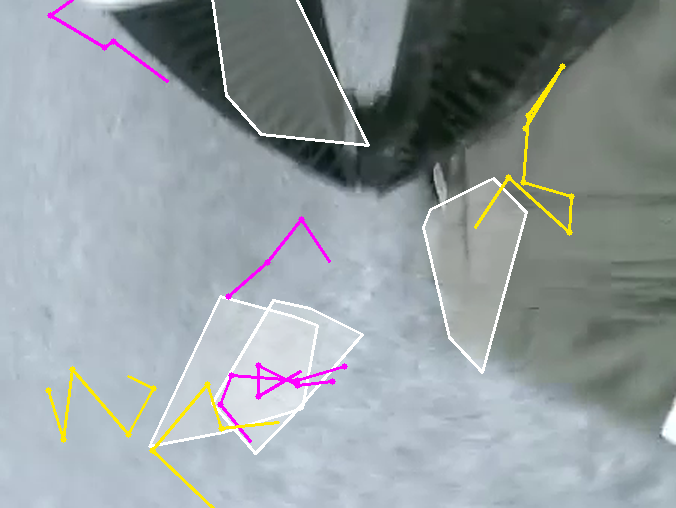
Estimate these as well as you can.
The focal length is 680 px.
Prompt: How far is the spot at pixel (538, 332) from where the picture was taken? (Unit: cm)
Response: From the viewpoint of this photo, the spot at pixel (538, 332) is 22 centimeters away.

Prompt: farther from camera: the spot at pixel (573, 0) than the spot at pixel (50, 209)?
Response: nope

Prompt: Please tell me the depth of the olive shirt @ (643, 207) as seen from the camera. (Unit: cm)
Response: The estimated depth of the olive shirt @ (643, 207) from the camera is 20 centimeters.

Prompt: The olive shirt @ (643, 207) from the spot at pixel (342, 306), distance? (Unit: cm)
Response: Measured in 3D, the distance from the olive shirt @ (643, 207) to the spot at pixel (342, 306) is 10 centimeters.

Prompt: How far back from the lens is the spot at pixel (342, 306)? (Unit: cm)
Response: The range from the camera to the spot at pixel (342, 306) is 24 centimeters.

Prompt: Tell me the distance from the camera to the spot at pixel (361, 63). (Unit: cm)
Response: From the look of it, the spot at pixel (361, 63) is 24 centimeters from the camera.

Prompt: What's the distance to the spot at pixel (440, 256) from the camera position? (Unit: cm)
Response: The z-distance from the camera to the spot at pixel (440, 256) is 23 centimeters.

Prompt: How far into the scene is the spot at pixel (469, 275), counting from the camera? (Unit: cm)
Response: In camera coordinates, the spot at pixel (469, 275) has a depth of 22 centimeters.

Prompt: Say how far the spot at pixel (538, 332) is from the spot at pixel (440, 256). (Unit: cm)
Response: From the spot at pixel (538, 332) to the spot at pixel (440, 256) it is 4 centimeters.

